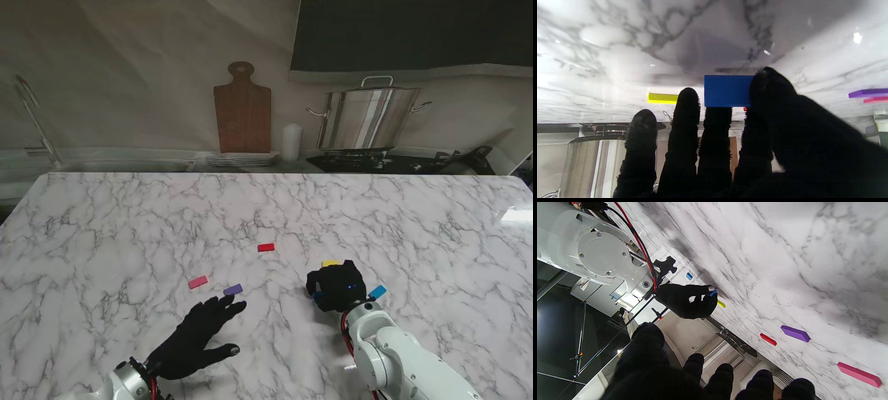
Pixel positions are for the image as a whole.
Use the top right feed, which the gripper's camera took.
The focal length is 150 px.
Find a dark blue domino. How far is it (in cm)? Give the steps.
Position in the image: (726, 90)
Opposite edges: (728, 75), (728, 107)
Size in pixels = 107 - 75 = 32 px
Real size ≈ 2.3 cm
Distance = focal length × real size / size in pixels = 150 × 2.3 / 32 = 10.8 cm
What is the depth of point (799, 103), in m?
0.06
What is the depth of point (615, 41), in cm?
6.6
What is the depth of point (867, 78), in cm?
14.3
